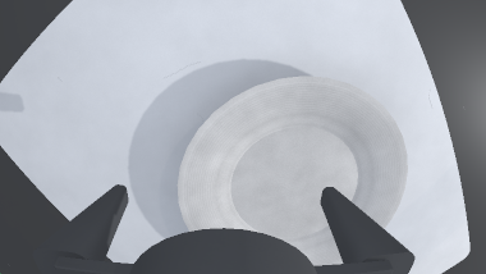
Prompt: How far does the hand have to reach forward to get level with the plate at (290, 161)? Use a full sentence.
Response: The forward distance from the fingertips along the approach axis to the plate is 0.073 meters.

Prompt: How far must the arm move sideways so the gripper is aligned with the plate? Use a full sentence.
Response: Seen from the wrist camera, the plate is offset from the fingertips by 0.048 meters to the right.

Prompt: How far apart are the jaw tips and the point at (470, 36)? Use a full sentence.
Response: The point at (470, 36) is located 0.221 meters from the end effector's fingertips.

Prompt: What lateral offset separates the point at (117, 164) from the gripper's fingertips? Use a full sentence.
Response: The off-center distance of the point at (117, 164) from the gripper centerline is 0.083 meters to the left.

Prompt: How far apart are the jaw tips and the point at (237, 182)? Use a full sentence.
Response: The Euclidean distance from the gripper fingertips to the point at (237, 182) is 0.083 meters.

